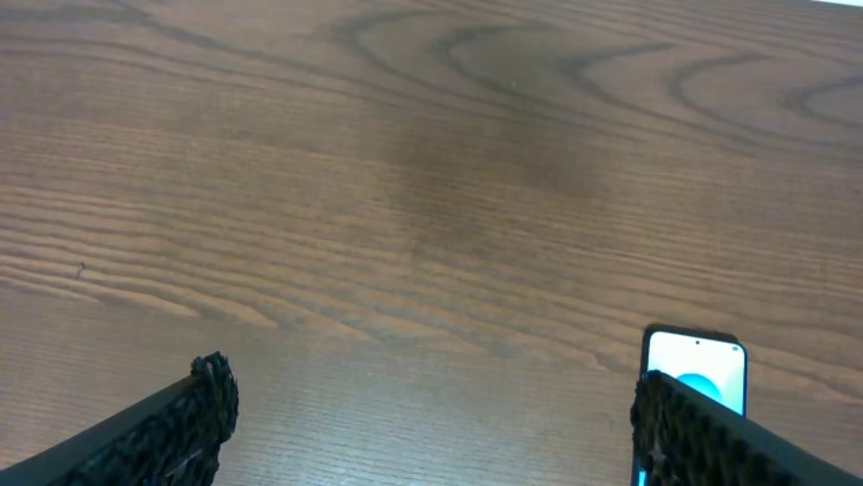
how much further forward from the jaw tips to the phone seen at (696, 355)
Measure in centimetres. 18.3 cm more.
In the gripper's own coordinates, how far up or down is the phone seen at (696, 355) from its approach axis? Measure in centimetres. It's 14.4 cm down in the gripper's frame.
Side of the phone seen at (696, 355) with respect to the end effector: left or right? Looks like right.
